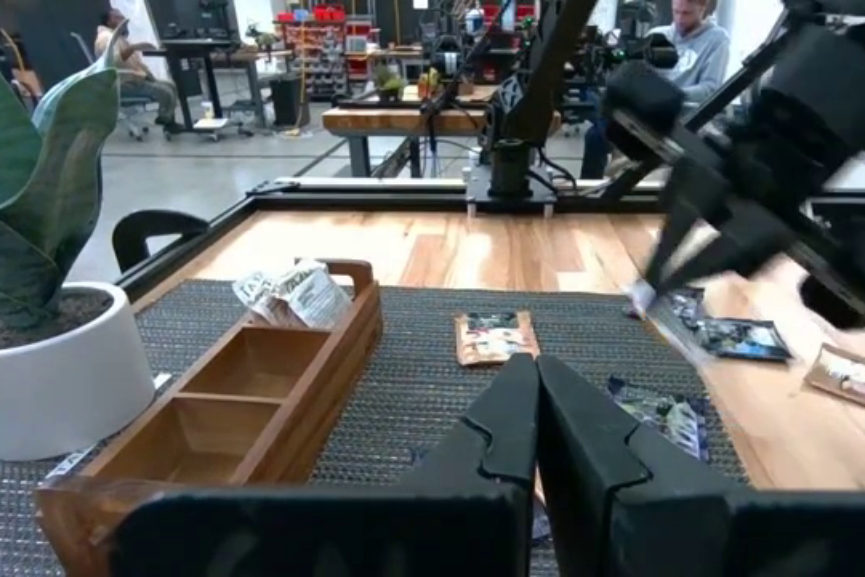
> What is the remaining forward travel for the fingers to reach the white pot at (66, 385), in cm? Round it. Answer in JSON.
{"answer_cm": 17}
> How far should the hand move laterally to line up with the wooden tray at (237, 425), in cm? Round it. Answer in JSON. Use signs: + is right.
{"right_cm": -16}
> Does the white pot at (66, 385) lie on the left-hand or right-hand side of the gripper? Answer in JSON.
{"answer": "left"}
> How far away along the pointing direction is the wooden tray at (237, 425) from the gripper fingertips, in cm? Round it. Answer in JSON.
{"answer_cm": 16}
